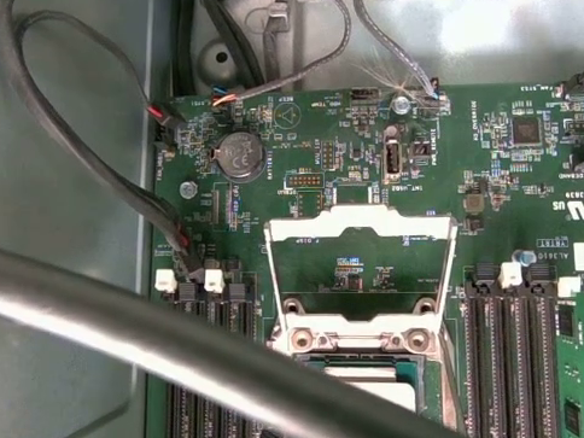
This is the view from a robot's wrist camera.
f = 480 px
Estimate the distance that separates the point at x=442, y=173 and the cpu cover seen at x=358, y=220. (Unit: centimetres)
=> Close to 7.6 centimetres.
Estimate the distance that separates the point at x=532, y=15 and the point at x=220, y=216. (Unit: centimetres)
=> Close to 17.4 centimetres.
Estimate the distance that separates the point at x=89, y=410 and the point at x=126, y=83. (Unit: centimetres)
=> Close to 12.7 centimetres.
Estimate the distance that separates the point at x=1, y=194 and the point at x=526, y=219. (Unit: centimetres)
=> Close to 18.7 centimetres.
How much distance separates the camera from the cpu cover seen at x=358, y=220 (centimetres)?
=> Close to 14.3 centimetres.
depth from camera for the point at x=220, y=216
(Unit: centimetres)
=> I'd estimate 21.1 centimetres.
